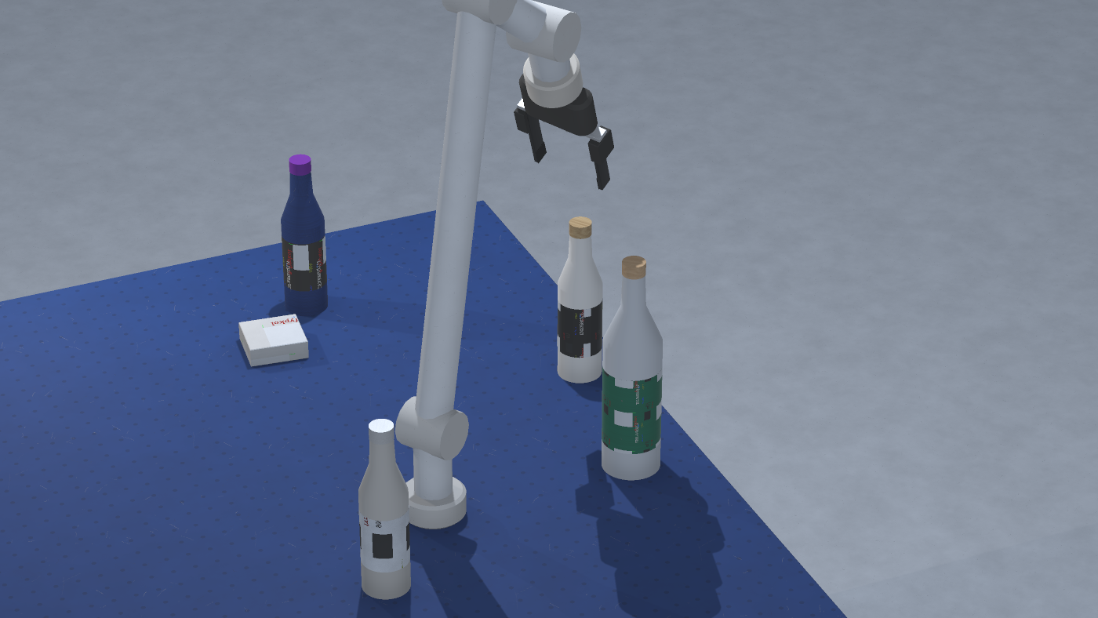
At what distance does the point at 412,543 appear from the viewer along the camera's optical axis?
153.42 inches

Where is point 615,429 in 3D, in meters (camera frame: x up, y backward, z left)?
(-0.153, -3.986, -0.084)

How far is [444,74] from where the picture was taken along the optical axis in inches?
264.58

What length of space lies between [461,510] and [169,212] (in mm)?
2398

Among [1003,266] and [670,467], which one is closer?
[670,467]

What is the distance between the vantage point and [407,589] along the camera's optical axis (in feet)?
12.494

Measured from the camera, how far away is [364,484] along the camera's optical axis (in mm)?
3734

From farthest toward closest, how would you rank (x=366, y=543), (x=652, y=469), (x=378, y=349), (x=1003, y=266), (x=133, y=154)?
1. (x=133, y=154)
2. (x=1003, y=266)
3. (x=378, y=349)
4. (x=652, y=469)
5. (x=366, y=543)

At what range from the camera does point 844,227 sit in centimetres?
614.7

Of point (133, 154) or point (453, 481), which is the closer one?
point (453, 481)

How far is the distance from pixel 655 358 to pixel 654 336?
0.028 metres

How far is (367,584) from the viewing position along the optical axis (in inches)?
149.48

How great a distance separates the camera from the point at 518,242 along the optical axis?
454.6 cm

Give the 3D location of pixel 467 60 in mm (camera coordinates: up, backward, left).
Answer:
(292, -3698, 97)

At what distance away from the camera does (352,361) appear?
4265 millimetres

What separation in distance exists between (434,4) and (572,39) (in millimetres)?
3286

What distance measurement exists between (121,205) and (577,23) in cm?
261.4
